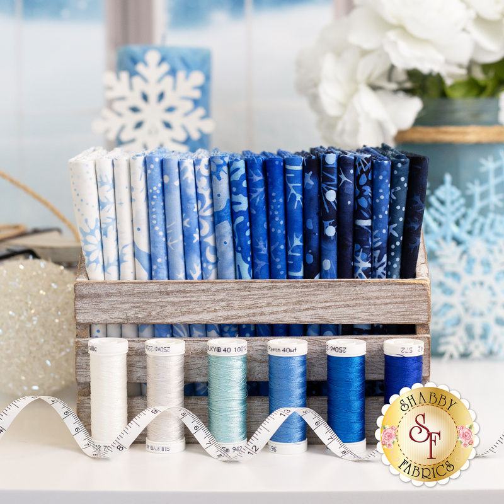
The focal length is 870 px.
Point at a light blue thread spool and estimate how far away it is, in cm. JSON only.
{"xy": [228, 392], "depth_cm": 49.9}
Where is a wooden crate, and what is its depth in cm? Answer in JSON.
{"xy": [253, 311], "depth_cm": 51.8}
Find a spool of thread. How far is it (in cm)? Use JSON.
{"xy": [288, 393], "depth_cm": 50.1}
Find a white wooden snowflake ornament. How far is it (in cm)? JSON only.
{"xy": [153, 107], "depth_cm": 74.0}
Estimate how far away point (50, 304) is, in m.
0.594
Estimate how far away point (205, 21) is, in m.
0.830
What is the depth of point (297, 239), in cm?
52.0
